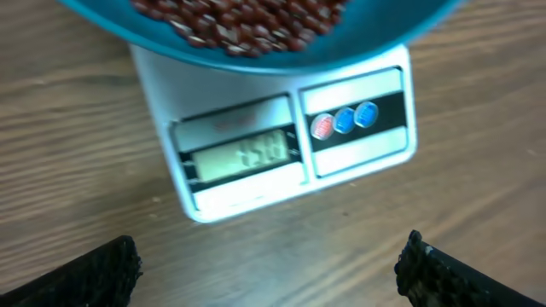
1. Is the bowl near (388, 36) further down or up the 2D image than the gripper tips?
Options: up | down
up
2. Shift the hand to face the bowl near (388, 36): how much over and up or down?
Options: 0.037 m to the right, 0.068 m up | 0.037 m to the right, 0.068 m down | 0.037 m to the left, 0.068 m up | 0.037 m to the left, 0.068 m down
0.037 m to the right, 0.068 m up
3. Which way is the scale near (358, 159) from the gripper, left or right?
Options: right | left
right
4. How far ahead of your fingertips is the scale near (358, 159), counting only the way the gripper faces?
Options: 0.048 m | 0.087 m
0.087 m
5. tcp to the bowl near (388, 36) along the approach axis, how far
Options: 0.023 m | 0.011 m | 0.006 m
0.023 m
